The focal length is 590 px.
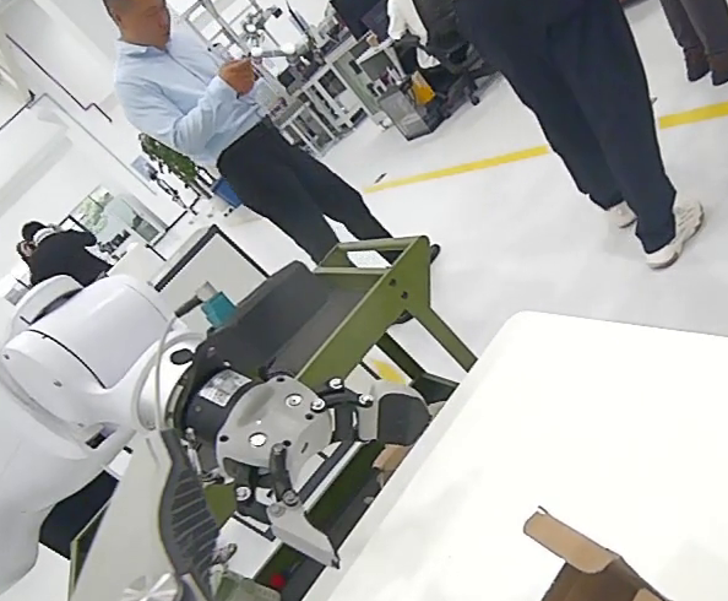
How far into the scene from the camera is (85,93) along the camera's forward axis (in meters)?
6.353

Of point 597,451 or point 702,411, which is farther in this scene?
point 597,451

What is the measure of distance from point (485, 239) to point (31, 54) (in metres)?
5.311

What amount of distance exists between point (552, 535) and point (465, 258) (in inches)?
95.65

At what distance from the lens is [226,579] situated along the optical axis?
3.706 feet

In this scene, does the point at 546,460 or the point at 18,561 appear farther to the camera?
the point at 546,460

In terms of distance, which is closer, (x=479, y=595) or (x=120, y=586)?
(x=120, y=586)

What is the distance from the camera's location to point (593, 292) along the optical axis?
1.830 meters

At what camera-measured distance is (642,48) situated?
2920mm

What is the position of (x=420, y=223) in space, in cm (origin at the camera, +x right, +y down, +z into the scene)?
(30.0, -44.2, 346.1)

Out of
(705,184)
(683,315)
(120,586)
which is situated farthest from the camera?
(705,184)

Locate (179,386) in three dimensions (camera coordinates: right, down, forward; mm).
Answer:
(-120, 56, 410)

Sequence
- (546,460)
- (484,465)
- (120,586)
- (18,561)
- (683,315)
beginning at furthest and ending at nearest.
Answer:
1. (683,315)
2. (484,465)
3. (546,460)
4. (18,561)
5. (120,586)

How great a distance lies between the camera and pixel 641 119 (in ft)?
4.808

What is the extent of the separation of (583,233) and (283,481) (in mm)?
1976

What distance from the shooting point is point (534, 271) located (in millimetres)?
2195

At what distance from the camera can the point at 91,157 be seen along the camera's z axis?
646.8 cm

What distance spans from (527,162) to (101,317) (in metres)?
2.782

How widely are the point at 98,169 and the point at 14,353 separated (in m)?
6.578

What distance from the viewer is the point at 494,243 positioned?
8.562ft

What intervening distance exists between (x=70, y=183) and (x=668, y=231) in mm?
6032

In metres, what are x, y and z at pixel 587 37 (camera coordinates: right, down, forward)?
(0.508, -0.622, 1.378)

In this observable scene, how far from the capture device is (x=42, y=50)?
244.81 inches
